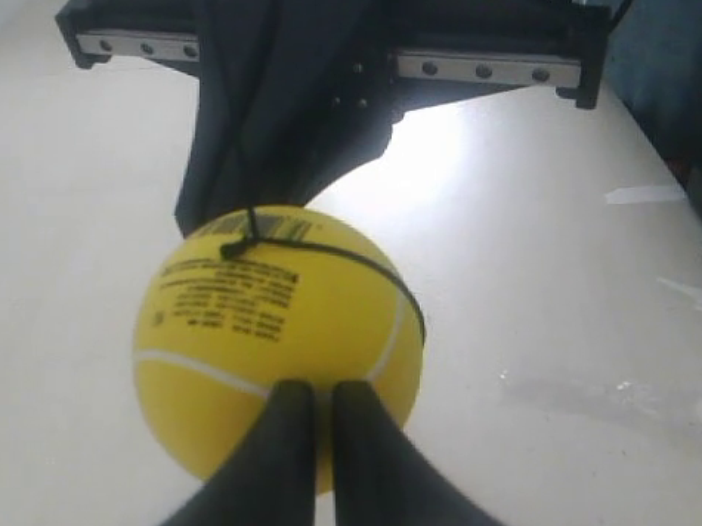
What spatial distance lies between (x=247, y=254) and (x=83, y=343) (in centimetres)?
34.3

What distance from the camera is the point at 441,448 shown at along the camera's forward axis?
36.9 centimetres

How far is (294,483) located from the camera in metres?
0.084

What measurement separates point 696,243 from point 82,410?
0.393 metres

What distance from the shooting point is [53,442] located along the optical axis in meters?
0.391

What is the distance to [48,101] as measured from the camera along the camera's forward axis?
73.6 cm

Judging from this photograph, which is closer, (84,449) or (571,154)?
(84,449)

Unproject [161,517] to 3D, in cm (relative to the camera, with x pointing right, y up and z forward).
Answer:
(-9.1, -12.3, 34.9)

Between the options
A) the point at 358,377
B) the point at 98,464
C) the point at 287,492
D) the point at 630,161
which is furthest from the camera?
the point at 630,161

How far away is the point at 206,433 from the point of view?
133 millimetres

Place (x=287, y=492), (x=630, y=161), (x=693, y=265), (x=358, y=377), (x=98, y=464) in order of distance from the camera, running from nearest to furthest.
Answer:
(x=287, y=492), (x=358, y=377), (x=98, y=464), (x=693, y=265), (x=630, y=161)

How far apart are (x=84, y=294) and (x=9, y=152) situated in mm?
244

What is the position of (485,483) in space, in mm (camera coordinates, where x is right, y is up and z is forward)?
(64, -106, 351)

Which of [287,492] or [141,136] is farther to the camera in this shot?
[141,136]

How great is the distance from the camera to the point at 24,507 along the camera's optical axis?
1.182 ft

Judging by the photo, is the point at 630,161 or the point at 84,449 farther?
the point at 630,161

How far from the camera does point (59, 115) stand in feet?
2.316

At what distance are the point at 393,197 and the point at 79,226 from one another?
9.52 inches

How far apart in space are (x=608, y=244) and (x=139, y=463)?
321 millimetres

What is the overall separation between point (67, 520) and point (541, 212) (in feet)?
1.175

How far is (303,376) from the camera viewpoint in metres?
0.131

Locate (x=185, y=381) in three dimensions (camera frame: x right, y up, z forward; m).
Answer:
(-0.031, -0.022, 0.134)

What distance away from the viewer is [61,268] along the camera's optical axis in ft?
1.682
